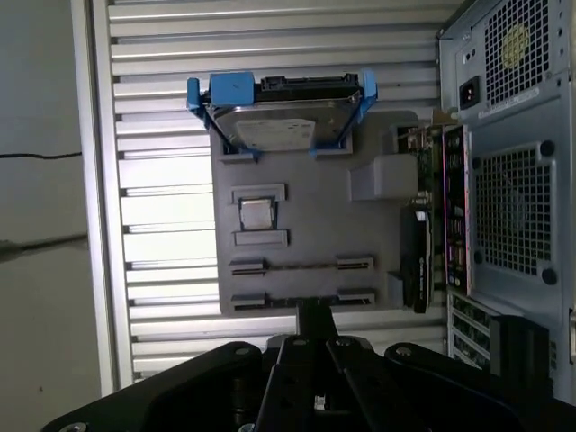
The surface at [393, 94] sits 0.373 m from the camera.
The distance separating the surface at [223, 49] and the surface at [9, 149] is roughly 1.123 m.
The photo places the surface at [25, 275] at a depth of 1.131 m.
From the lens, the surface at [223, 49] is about 0.369 m away.
